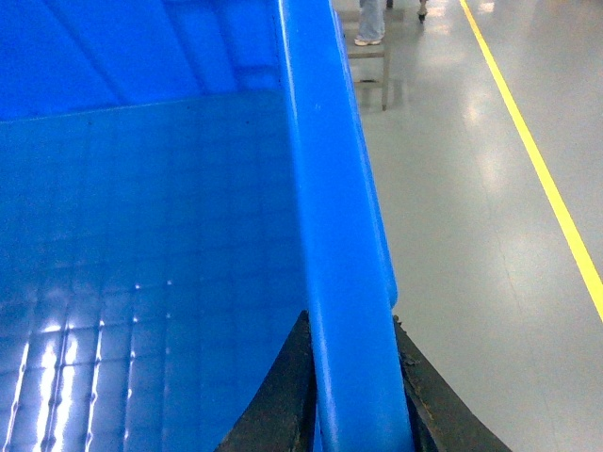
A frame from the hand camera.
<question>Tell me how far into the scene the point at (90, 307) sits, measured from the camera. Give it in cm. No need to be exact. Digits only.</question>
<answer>24</answer>
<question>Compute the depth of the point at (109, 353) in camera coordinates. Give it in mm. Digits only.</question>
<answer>227</answer>
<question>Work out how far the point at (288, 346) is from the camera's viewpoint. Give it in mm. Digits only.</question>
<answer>79</answer>
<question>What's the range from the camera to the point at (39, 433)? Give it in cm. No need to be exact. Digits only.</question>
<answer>21</answer>
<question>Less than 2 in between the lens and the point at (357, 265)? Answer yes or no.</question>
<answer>No</answer>
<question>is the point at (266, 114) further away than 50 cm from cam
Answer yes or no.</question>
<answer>No</answer>
